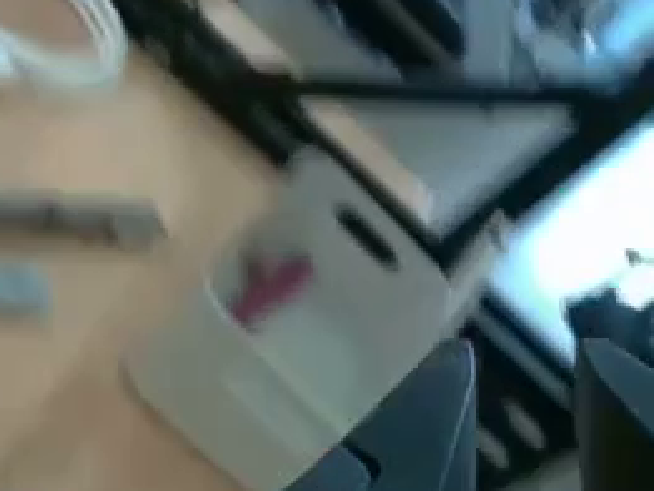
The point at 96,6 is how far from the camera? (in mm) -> Approximately 595 millimeters
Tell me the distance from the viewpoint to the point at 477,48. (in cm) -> Approximately 97.9 centimeters
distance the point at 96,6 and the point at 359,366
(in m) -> Approximately 0.314 meters
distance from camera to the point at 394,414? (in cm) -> Approximately 8.1 centimeters
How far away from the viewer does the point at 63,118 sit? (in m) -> Approximately 0.525 meters
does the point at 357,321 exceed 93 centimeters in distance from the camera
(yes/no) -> No
